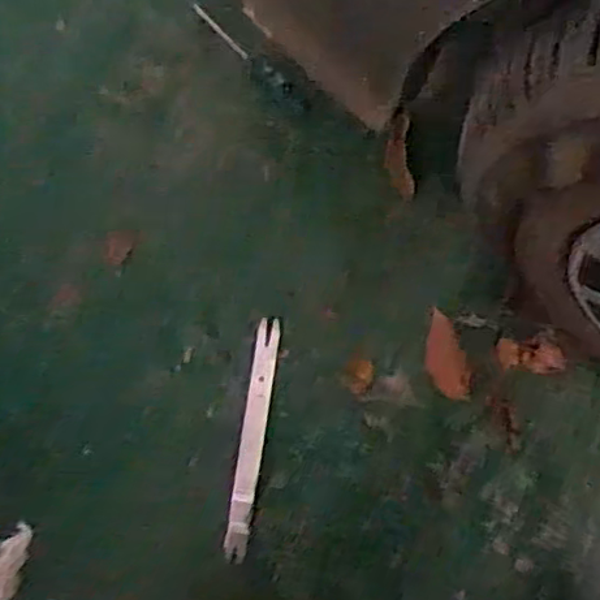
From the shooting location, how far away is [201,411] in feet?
2.47

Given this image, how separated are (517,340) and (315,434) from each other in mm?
219

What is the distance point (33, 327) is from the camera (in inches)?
28.39

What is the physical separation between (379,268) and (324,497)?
9.08 inches

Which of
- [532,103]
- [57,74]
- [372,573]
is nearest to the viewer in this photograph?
[532,103]

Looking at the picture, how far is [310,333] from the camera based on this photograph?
0.76m

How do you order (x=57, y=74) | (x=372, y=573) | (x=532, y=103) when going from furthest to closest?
(x=57, y=74) → (x=372, y=573) → (x=532, y=103)

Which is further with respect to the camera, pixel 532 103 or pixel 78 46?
pixel 78 46

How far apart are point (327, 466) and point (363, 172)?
0.30 metres

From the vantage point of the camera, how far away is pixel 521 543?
0.74m

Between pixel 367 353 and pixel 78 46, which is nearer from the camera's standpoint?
pixel 367 353

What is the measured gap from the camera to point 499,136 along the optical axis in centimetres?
42.0

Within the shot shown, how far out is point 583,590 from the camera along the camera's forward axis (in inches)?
29.02

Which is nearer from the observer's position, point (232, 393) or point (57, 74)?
point (232, 393)

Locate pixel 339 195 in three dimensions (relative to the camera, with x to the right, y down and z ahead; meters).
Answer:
(0.040, -0.108, 0.791)

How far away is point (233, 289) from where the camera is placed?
0.77m

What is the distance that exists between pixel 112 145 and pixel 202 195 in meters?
0.11

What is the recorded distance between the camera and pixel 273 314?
765 mm

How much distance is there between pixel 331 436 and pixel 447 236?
22.9cm

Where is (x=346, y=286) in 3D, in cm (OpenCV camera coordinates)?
(4.7, -1.3, 77.4)

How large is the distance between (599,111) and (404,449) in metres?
0.47

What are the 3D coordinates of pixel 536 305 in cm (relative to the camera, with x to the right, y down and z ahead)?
(23.2, 0.5, 75.9)

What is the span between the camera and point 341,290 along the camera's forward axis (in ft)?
2.54
